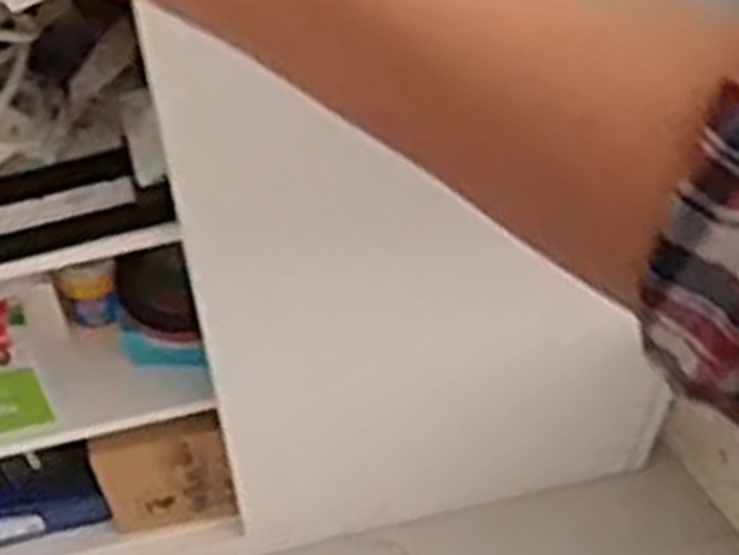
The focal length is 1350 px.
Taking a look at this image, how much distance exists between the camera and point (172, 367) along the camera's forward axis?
1210mm

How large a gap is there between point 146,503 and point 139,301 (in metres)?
0.275

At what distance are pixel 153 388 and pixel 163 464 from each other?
150 millimetres

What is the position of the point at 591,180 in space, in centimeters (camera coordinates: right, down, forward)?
(5.4, -2.4, 34.0)

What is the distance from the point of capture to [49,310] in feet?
3.916

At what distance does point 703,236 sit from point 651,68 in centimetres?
4.2

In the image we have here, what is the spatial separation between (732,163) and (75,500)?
1168 mm

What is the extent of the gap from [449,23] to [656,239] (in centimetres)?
7.3

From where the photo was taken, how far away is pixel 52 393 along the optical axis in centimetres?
118.0

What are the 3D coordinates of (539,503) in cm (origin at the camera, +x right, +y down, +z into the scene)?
(19.0, 25.7, 157.5)

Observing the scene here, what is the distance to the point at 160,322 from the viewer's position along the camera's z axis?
119.7 cm

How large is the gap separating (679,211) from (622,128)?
0.079 feet

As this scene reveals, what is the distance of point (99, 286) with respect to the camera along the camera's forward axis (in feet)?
3.985

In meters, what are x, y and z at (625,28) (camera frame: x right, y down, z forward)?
(0.062, -0.061, 0.340)

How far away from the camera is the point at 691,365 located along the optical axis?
36.2cm

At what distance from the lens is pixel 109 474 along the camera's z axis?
1350 mm

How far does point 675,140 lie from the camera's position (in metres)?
0.330

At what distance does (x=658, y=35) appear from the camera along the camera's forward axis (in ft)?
1.114
